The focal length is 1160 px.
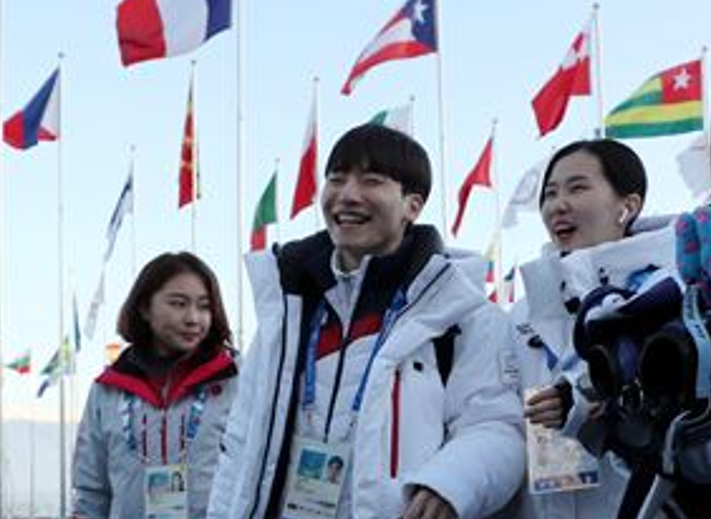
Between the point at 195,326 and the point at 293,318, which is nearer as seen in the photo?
the point at 293,318

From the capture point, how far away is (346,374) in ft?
8.56

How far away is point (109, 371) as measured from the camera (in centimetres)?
380

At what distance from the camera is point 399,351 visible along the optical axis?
2.48 meters

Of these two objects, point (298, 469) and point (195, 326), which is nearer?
point (298, 469)

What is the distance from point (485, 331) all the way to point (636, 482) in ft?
2.99

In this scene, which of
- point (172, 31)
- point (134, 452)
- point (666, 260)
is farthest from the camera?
point (172, 31)

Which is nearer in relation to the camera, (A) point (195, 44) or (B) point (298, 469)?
(B) point (298, 469)

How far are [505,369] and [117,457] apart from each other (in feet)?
5.33

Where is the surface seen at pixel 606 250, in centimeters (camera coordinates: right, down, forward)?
(53, -2, 245)

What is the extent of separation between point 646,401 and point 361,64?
41.6ft

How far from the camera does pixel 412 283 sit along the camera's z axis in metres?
2.61

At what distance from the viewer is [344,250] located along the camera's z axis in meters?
2.71

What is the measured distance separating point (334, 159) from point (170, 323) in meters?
1.23

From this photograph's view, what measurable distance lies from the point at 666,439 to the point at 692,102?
1385cm

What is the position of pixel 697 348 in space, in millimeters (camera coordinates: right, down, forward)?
(473, 125, 1599)

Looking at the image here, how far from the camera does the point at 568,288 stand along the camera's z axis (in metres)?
2.48

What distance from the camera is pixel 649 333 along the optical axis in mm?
1749

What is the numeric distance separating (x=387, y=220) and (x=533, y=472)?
2.26 feet

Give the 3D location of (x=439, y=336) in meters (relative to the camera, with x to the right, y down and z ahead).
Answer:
(0.19, 0.17, 2.56)

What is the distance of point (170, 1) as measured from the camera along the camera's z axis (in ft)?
41.6

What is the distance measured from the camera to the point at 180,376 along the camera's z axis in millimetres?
3750

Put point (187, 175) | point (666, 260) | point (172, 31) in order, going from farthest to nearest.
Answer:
point (187, 175), point (172, 31), point (666, 260)
